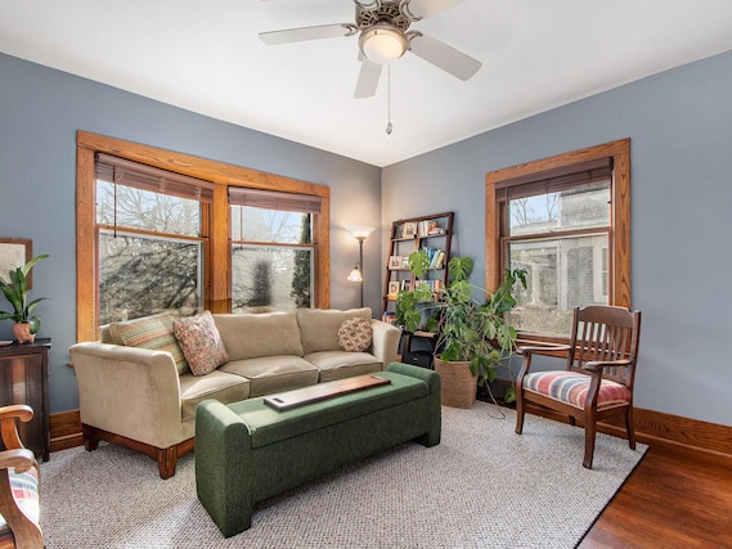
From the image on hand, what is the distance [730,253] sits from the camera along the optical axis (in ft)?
8.14

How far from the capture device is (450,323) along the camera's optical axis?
379 cm

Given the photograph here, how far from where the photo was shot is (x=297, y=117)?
370cm

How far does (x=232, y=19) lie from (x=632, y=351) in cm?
336

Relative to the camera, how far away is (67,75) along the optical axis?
2.92 meters

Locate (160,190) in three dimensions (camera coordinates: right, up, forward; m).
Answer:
(-1.86, 0.76, 3.49)

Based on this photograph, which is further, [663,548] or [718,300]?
[718,300]

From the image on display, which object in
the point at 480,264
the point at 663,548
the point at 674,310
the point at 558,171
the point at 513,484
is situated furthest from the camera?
the point at 480,264

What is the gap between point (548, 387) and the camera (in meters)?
2.72

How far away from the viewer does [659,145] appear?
110 inches

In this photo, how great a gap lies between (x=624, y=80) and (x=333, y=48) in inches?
89.1

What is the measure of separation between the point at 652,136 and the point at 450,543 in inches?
122

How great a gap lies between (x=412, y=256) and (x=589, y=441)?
2431 mm

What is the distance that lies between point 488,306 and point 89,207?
3.49 meters

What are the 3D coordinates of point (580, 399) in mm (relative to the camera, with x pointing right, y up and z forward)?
(1433, -832, 2477)

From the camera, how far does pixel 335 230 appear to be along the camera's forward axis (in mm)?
4691

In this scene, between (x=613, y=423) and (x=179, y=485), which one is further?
(x=613, y=423)

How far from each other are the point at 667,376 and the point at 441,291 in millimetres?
2011

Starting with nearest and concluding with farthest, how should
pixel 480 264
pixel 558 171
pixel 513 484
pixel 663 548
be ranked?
1. pixel 663 548
2. pixel 513 484
3. pixel 558 171
4. pixel 480 264

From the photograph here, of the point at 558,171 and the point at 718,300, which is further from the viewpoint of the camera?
the point at 558,171

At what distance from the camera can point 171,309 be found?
3.63 m

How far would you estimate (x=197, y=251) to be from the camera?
12.7 ft

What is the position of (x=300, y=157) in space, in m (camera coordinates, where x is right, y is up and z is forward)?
(-0.74, 1.34, 4.35)
